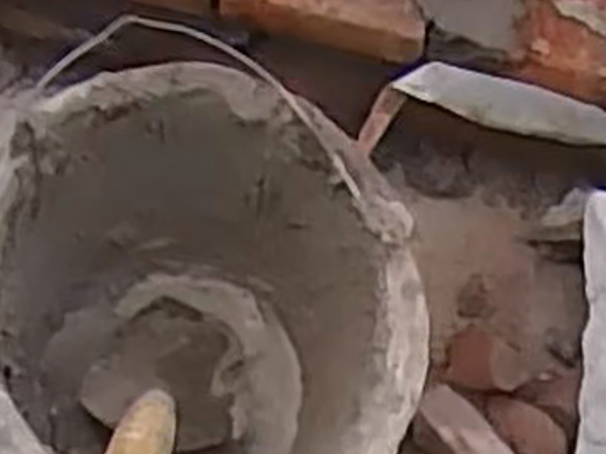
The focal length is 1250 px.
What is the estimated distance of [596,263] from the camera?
2.843 feet

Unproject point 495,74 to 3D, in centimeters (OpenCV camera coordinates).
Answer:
(14.0, -11.1, 90.8)

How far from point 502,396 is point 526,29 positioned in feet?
0.87

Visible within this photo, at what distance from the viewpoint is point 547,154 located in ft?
3.12

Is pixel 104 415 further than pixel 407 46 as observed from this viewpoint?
No

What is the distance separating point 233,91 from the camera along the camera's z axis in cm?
68.2

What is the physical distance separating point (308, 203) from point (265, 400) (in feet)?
0.42

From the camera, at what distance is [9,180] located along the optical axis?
25.29 inches

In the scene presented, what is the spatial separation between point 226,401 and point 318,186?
13.4cm

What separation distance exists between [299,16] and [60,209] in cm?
28.0

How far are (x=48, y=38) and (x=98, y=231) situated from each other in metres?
0.32

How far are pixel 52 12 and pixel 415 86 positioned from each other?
299 mm

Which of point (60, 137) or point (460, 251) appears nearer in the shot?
point (60, 137)

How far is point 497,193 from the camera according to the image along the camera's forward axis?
990mm

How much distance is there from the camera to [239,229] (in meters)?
0.74

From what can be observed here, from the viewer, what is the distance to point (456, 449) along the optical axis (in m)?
0.82

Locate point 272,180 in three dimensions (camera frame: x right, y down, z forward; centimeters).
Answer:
(-1.7, -2.7, 70.3)

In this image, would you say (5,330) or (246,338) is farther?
(246,338)

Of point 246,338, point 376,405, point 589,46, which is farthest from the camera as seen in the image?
point 589,46

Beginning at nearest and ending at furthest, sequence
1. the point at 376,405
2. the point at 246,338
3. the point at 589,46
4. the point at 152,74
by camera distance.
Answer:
the point at 376,405, the point at 152,74, the point at 246,338, the point at 589,46

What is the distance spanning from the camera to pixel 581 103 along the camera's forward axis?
2.953ft

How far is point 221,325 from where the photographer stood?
76.5 centimetres

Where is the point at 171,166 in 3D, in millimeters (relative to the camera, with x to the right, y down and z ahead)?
(-77, -36, 729)
